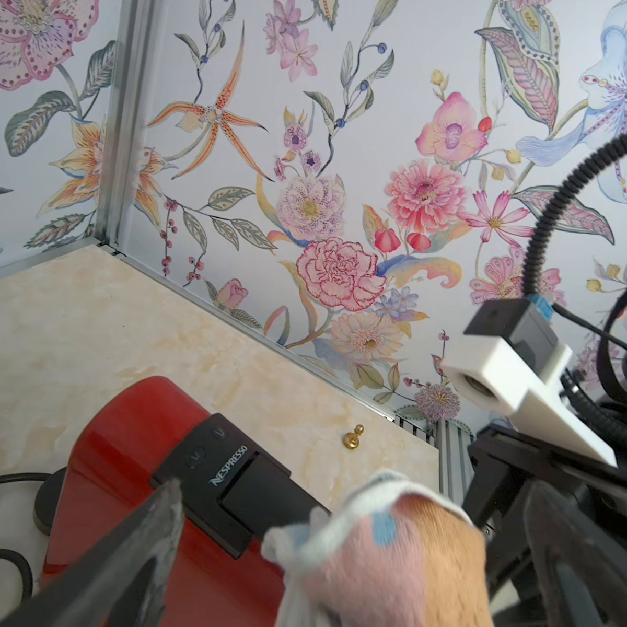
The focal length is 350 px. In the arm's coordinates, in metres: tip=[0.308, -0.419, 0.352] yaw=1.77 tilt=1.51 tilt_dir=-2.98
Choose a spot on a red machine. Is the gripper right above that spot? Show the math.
Red machine: at (153, 438)
Where the gripper would land: below the picture
Error right in the picture: about -0.076 m
Error up in the picture: about 0.101 m
Picture right, in the arm's axes = (cos(yaw), sin(yaw)) = (cos(1.77), sin(1.77)) = (-0.198, 0.980)
Picture up, in the arm's axes = (-sin(yaw), cos(yaw)) = (-0.980, -0.198)
Move = error right * picture right + error up * picture up = -0.076 * (-0.198, 0.980) + 0.101 * (-0.980, -0.198) = (-0.084, -0.094) m
New position = tip + move = (0.308, -0.419) + (-0.084, -0.094) = (0.224, -0.513) m
Length of the move = sqrt((-0.084)^2 + (-0.094)^2) = 0.126 m
Lined up (within 0.02 m)? 0.126 >= 0.02, so no
